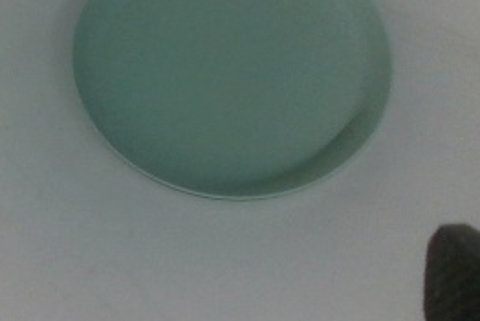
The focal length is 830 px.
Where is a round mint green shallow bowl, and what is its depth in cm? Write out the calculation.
Position in the image: (235, 65)
Edges: (74, 64), (389, 64)
Size in the image = 389 - 74 = 315 px
True size ≈ 18.6 cm
Distance = focal length * true size / size in the image = 830 * 18.6 / 315 = 49.0 cm
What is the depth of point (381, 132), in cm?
47.4
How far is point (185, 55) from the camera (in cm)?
50.3
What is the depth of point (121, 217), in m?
0.453
